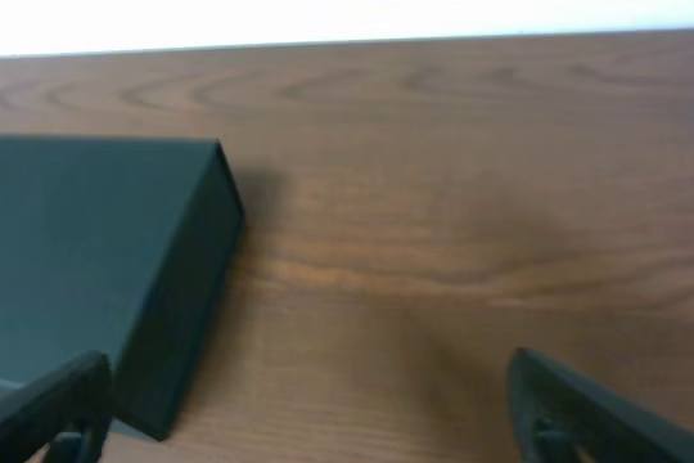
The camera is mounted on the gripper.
Q1. side-to-side offset of the box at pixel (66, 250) from fingertips
(A) right by 14.2 cm (B) left by 14.2 cm
A1. B

Q2. How much does the wrist need to advance for the fingertips to be even with the box?
(A) 14.7 cm (B) 62.1 cm (C) 30.2 cm
A2. A

